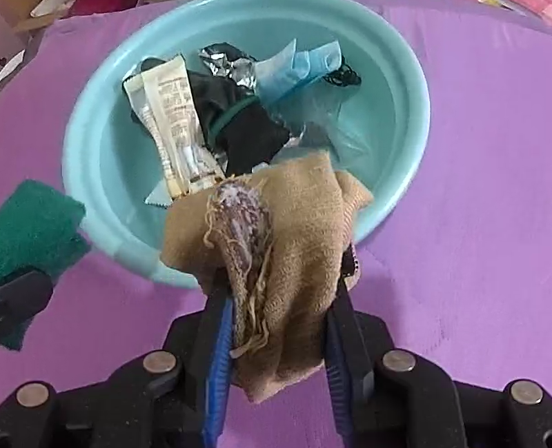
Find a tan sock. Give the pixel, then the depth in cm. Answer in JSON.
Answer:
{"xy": [301, 238], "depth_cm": 11.3}

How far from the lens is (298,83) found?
312mm

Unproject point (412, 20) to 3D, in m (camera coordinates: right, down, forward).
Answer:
(0.153, -0.223, 0.414)

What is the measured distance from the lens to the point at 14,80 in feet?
1.546

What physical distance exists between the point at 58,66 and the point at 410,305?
49.0cm

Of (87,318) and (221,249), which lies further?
(87,318)

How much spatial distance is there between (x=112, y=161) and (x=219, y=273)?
0.815 feet

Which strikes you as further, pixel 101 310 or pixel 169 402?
pixel 101 310

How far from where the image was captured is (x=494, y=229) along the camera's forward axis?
0.992 ft

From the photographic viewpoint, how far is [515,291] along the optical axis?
0.913ft

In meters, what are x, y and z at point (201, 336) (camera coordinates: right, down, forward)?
(-0.017, 0.026, 0.092)

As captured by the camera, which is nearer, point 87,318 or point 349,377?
point 349,377

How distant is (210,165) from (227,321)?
228mm

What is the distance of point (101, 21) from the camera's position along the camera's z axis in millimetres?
494

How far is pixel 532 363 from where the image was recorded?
253 mm

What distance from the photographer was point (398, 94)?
0.282 metres

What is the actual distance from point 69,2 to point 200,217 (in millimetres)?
1176

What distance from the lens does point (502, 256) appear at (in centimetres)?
29.2
